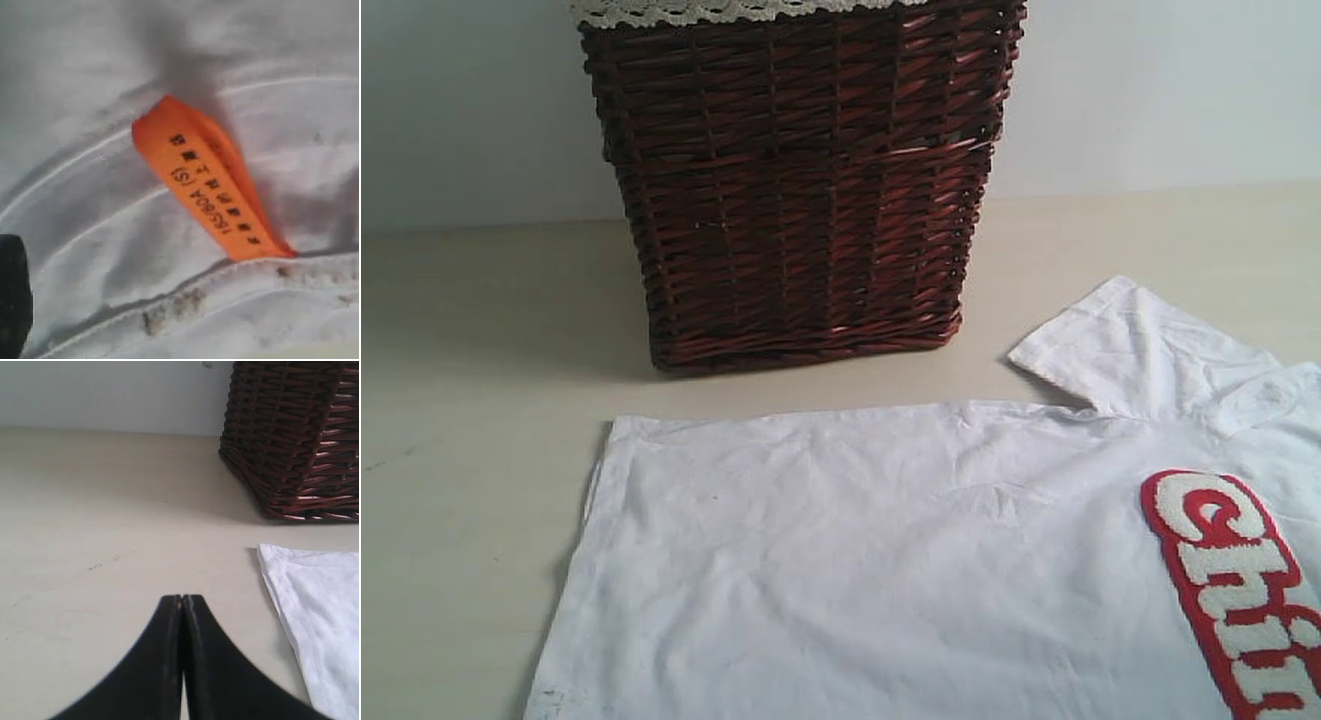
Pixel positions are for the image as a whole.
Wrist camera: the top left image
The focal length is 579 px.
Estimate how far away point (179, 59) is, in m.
0.133
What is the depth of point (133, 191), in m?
0.141
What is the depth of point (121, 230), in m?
0.144
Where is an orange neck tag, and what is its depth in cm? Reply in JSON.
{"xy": [207, 177], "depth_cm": 12.6}
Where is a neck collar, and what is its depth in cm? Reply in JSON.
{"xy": [353, 271], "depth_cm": 14.2}
